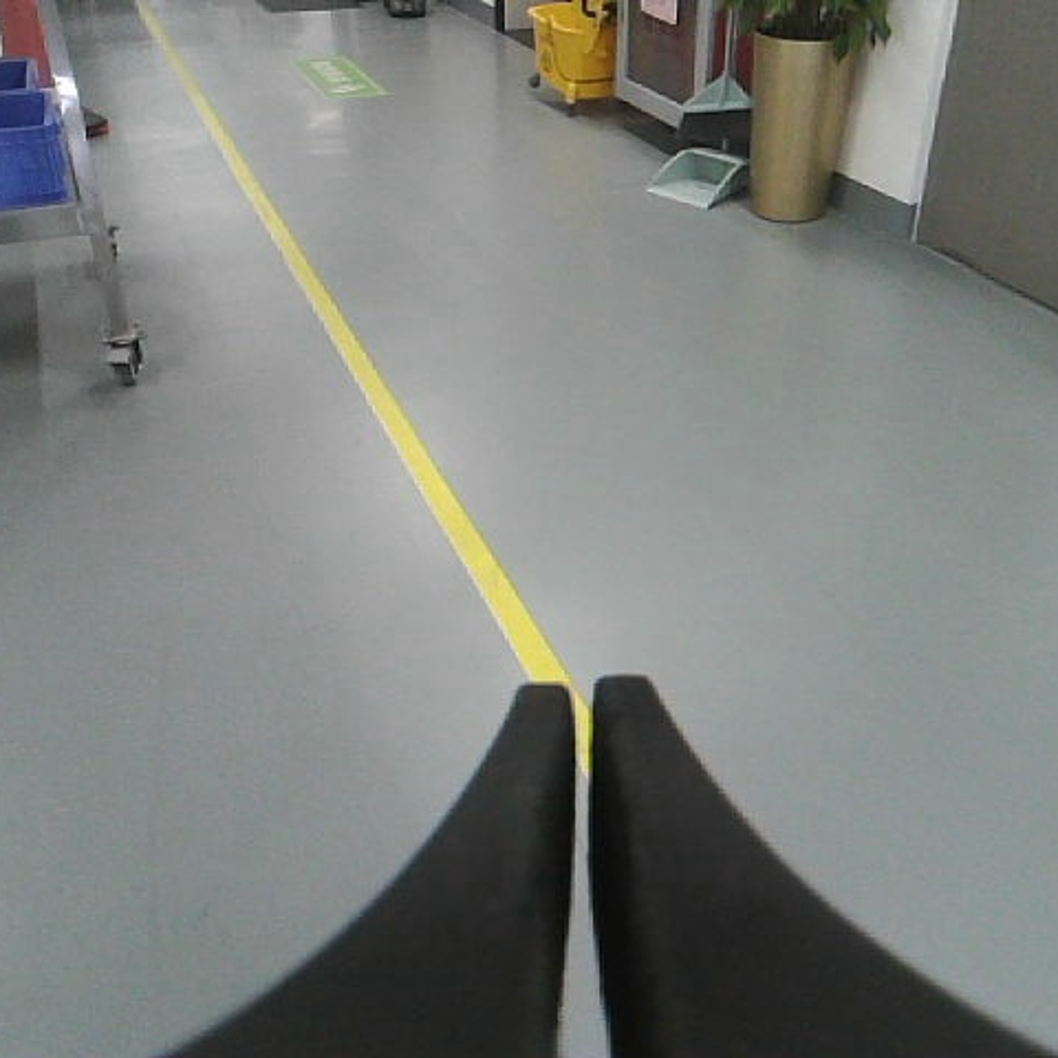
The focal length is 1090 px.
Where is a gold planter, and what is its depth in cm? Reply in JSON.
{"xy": [799, 78], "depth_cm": 308.3}
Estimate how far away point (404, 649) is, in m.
1.640
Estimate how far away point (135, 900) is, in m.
1.267
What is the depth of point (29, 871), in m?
1.297
